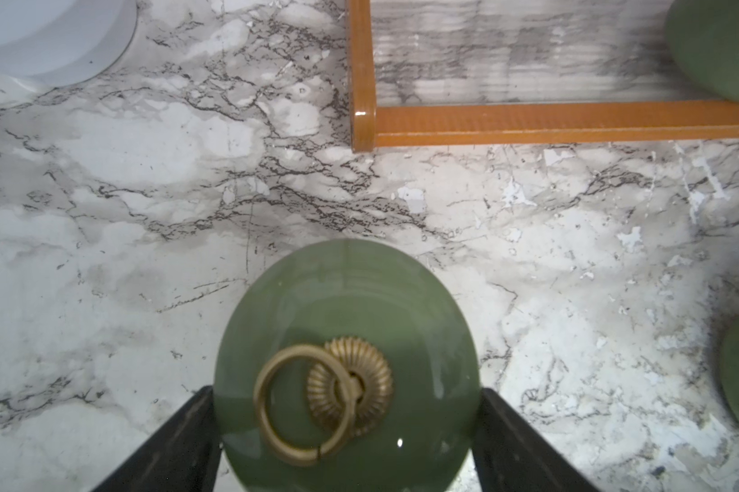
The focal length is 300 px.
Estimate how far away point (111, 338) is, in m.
0.161
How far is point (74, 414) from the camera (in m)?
0.154
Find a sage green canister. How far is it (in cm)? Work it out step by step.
Location: (412, 445)
Edges: (216, 365), (476, 365)
Size in the image = 476 - 216 = 260 px
Physical size: about 6.8 cm
Distance from the camera = focal length * physical size / size in the image = 300 * 6.8 / 260 = 7.8 cm
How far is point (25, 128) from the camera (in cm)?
18.1
